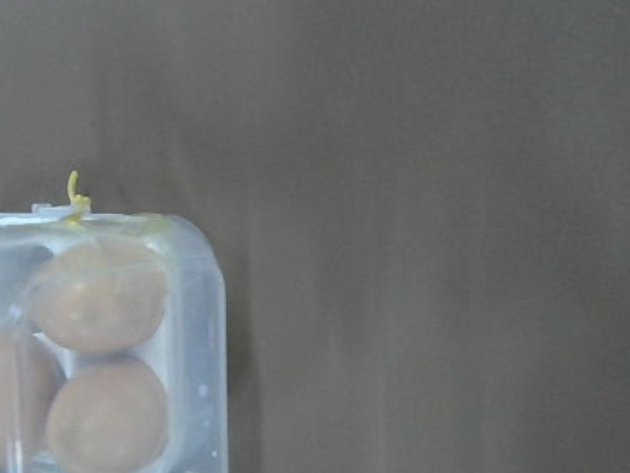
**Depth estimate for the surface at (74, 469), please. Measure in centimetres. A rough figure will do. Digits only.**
25

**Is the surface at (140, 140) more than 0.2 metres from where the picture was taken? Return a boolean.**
True

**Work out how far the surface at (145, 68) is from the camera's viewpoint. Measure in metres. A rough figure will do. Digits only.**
0.29

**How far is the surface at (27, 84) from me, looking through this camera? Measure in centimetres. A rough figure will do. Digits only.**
31

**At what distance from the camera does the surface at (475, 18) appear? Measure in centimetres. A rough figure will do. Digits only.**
24

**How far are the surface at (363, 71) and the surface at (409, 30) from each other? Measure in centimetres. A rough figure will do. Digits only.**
2

